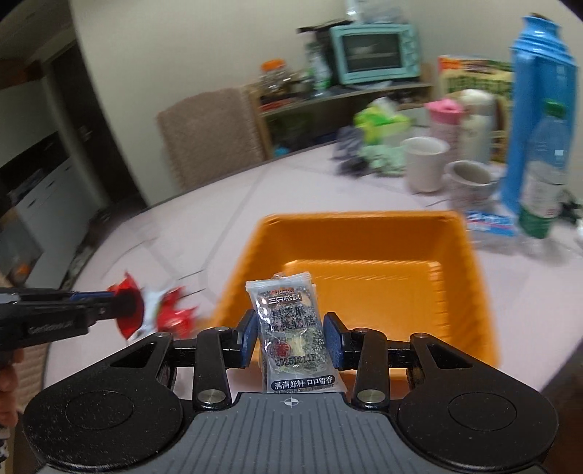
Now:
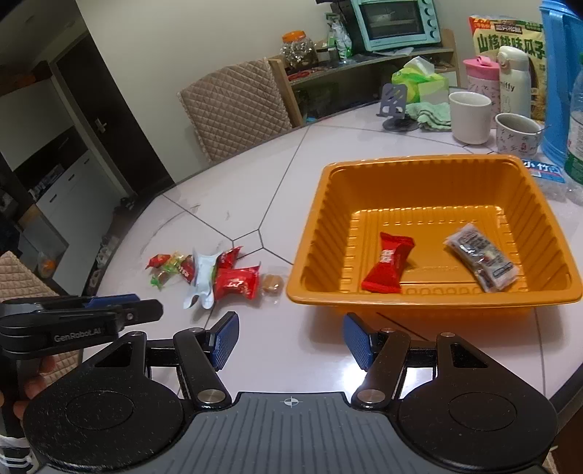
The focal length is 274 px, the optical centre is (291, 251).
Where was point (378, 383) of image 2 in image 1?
on the gripper
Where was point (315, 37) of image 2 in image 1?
[295, 65]
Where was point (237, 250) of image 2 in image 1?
[180, 289]
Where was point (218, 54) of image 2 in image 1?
[198, 78]
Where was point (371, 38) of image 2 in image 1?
[348, 71]
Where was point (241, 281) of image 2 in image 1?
[177, 322]
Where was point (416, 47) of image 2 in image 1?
[394, 80]
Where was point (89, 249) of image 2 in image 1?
[62, 258]
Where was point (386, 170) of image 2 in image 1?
[322, 224]
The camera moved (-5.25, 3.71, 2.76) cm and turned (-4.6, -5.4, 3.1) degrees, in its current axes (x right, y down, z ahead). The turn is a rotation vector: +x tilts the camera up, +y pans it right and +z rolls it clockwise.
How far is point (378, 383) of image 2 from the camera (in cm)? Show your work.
Match in image 1: it moves with the camera, so can't triangulate
Depth ≈ 6.2 cm
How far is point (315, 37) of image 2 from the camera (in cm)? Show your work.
Match in image 1: (295, 65)
Lens distortion: too large to triangulate
Depth ≈ 108.5 cm
